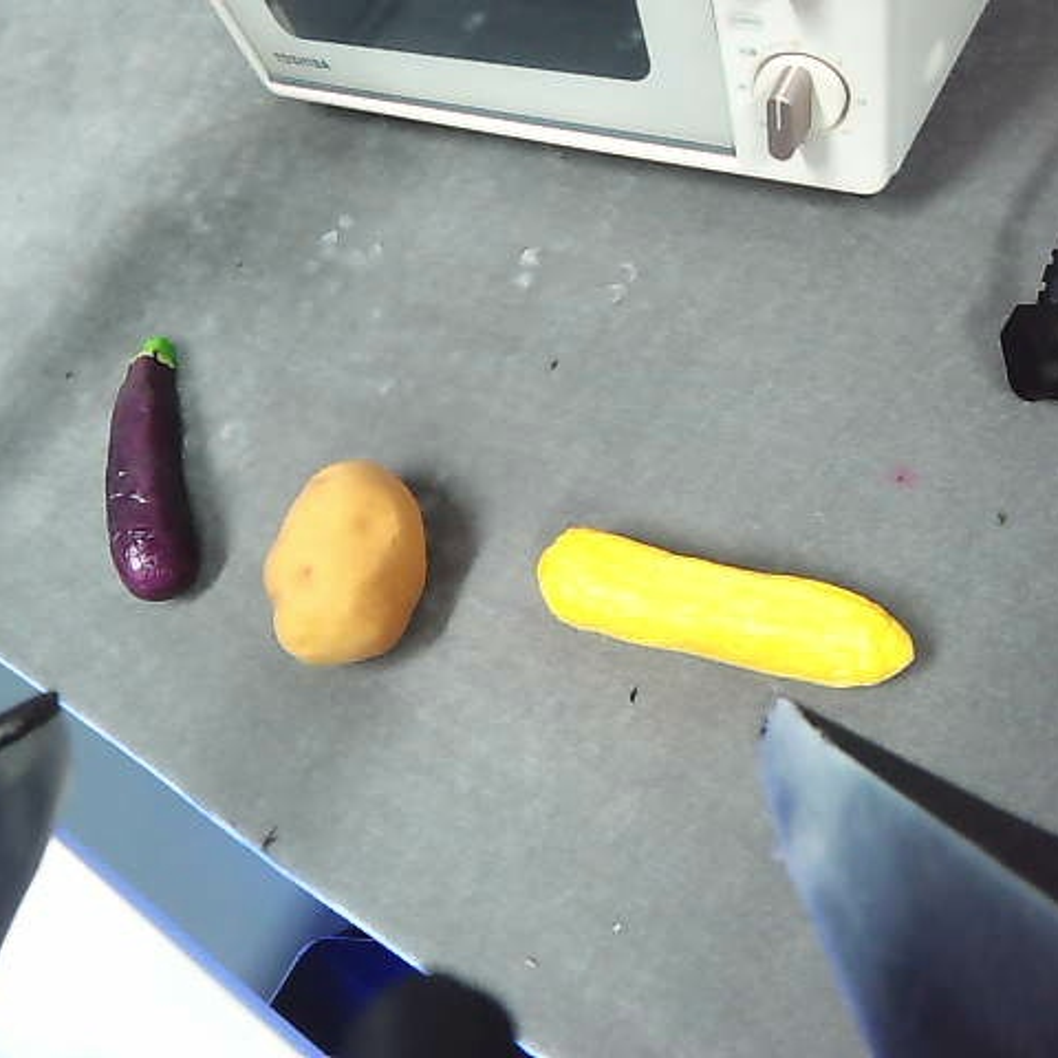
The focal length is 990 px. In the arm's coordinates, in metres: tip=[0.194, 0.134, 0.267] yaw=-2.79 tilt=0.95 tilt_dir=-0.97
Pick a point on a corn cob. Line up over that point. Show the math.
Corn cob: at (724, 607)
Going straight down, the gripper lands at: (649, 967)
Gap right in the image ≈ 0.043 m
Gap up in the image ≈ 0.111 m
Image right, in the arm's axes = (cos(yaw), sin(yaw)) = (cos(-2.79), sin(-2.79)) = (-0.939, -0.344)
Image up, in the arm's axes = (-sin(yaw), cos(yaw)) = (0.344, -0.939)
Move = gap right × image right + gap up × image up = 0.043 × (-0.939, -0.344) + 0.111 × (0.344, -0.939) = (-0.002, -0.119) m
Goal = tip + move = (0.194, 0.134) + (-0.002, -0.119) = (0.192, 0.015) m
Length of the move = √((-0.002)² + (-0.119)²) = 0.119 m
Lined up before moving (within 0.02 m)? 0.119 ≥ 0.02, so no
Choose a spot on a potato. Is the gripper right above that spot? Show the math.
Potato: at (349, 560)
Going straight down, the gripper lands at: (649, 967)
Gap right in the image ≈ -0.095 m
Gap up in the image ≈ 0.144 m
Image right, in the arm's axes = (cos(yaw), sin(yaw)) = (cos(-2.79), sin(-2.79)) = (-0.939, -0.344)
Image up, in the arm's axes = (-sin(yaw), cos(yaw)) = (0.344, -0.939)
Move = gap right × image right + gap up × image up = -0.095 × (-0.939, -0.344) + 0.144 × (0.344, -0.939) = (0.139, -0.103) m
Goal = tip + move = (0.194, 0.134) + (0.139, -0.103) = (0.333, 0.031) m
Length of the move = √(0.139² + (-0.103)²) = 0.173 m
Lined up (within 0.02 m)? 0.173 ≥ 0.02, so no
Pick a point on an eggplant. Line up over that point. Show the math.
Eggplant: at (146, 479)
Going straight down, the gripper lands at: (649, 967)
Gap right in the image ≈ -0.214 m
Gap up in the image ≈ 0.220 m
Image right, in the arm's axes = (cos(yaw), sin(yaw)) = (cos(-2.79), sin(-2.79)) = (-0.939, -0.344)
Image up, in the arm's axes = (-sin(yaw), cos(yaw)) = (0.344, -0.939)
Move = gap right × image right + gap up × image up = -0.214 × (-0.939, -0.344) + 0.220 × (0.344, -0.939) = (0.277, -0.133) m
Goal = tip + move = (0.194, 0.134) + (0.277, -0.133) = (0.471, 0.001) m
Length of the move = √(0.277² + (-0.133)²) = 0.307 m
Lined up before moving (within 0.02 m)? 0.307 ≥ 0.02, so no
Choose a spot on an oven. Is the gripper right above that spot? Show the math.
Oven: at (622, 67)
Going straight down, the gripper lands at: (649, 967)
Gap right in the image ≈ 0.036 m, ignoring height (the point only appears left of the landing spot because of the viewpoint)
Gap up in the image ≈ 0.338 m
Image right, in the arm's axes = (cos(yaw), sin(yaw)) = (cos(-2.79), sin(-2.79)) = (-0.939, -0.344)
Image up, in the arm's axes = (-sin(yaw), cos(yaw)) = (0.344, -0.939)
Move = gap right × image right + gap up × image up = 0.036 × (-0.939, -0.344) + 0.338 × (0.344, -0.939) = (0.082, -0.330) m
Goal = tip + move = (0.194, 0.134) + (0.082, -0.330) = (0.276, -0.196) m
Length of the move = √(0.082² + (-0.330)²) = 0.340 m
Lined up (within 0.02 m)? 0.340 ≥ 0.02, so no
